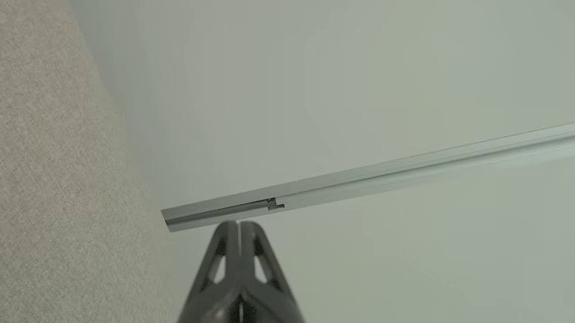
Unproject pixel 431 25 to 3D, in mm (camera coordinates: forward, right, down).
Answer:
(509, 180, -171)

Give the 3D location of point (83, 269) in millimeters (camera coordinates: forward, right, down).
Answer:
(233, -133, 71)

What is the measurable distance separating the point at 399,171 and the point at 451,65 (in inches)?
7.02

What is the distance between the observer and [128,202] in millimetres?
320

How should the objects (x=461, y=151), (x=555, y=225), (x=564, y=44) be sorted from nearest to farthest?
1. (x=564, y=44)
2. (x=461, y=151)
3. (x=555, y=225)

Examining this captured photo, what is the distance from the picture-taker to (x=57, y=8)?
0.920ft

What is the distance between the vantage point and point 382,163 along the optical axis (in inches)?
24.74

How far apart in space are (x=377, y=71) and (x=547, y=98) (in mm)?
241

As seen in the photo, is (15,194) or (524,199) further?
(524,199)

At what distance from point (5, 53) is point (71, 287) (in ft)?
0.47

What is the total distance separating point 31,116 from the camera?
0.22 metres

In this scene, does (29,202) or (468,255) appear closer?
(29,202)

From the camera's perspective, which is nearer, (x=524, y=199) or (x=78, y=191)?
(x=78, y=191)

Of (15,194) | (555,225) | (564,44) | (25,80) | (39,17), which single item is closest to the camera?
(15,194)

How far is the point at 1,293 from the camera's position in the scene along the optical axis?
16.6 cm

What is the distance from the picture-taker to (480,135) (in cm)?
59.8

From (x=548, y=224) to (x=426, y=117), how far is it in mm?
344

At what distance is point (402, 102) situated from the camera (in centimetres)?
56.7

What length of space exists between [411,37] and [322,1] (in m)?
0.12

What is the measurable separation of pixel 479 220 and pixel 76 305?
66.6cm

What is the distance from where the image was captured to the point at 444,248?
72.3 centimetres

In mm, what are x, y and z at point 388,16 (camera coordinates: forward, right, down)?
(516, 128, -186)

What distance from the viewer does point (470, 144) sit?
0.60 m
